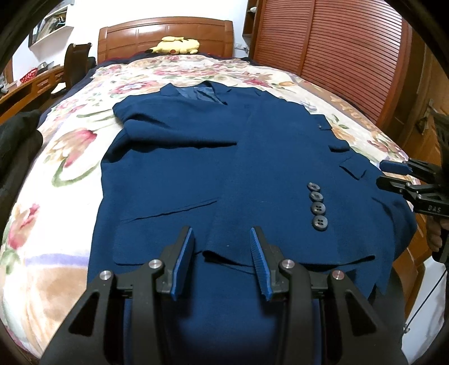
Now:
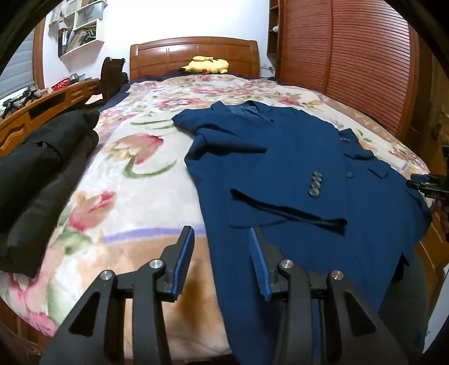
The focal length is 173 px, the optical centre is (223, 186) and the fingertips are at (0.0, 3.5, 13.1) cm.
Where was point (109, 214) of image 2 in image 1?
[31, 232]
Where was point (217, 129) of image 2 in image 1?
[144, 119]
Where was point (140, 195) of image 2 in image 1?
[59, 208]
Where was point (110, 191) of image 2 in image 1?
[37, 204]
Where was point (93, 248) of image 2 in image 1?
[21, 269]
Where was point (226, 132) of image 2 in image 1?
[154, 122]
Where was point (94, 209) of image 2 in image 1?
[23, 225]
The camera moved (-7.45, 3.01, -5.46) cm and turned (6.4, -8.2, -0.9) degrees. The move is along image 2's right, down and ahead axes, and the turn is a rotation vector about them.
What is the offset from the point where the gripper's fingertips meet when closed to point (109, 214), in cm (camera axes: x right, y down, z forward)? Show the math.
Same point in image 1: (31, 232)
Lens distortion: too large to triangulate
Depth by eye ≈ 18.0 cm
Right of the camera ≈ -14.1 cm
Down from the camera ≈ 3.5 cm
Offset = (right, down, depth) − fingertips = (-14.1, 3.5, 18.0) − (0.0, 3.5, 13.1) = (-14.1, 0.0, 4.9) cm
Would the fingertips close on that exact spot? no
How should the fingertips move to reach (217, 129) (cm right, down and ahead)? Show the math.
Same point in image 1: (144, 119)
Lens distortion: too large to triangulate
Depth by eye ≈ 32.8 cm
Right of the camera ≈ -1.1 cm
Down from the camera ≈ -11.4 cm
Offset = (right, down, depth) − fingertips = (-1.1, -11.4, 32.8) − (0.0, 3.5, 13.1) = (-1.1, -14.9, 19.7) cm
Would the fingertips close on that exact spot? no
